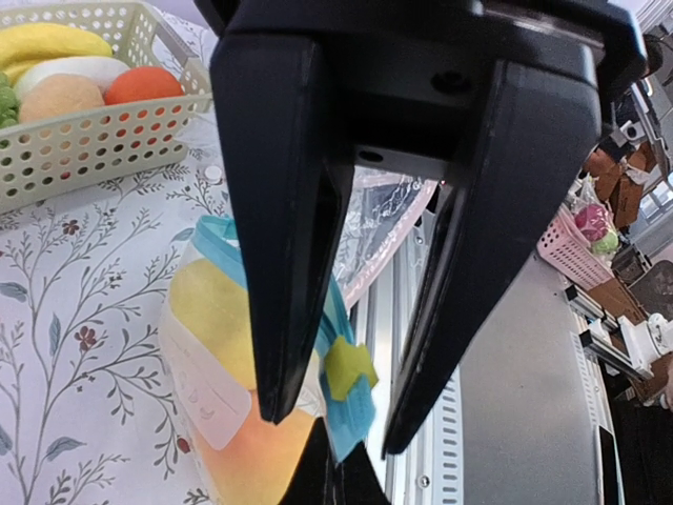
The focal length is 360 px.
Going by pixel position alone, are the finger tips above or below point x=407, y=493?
Above.

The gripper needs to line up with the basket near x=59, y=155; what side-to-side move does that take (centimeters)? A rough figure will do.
Left: 19 cm.

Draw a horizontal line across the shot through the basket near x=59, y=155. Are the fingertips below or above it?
Below.

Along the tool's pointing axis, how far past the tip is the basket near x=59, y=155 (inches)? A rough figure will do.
Roughly 6 in.

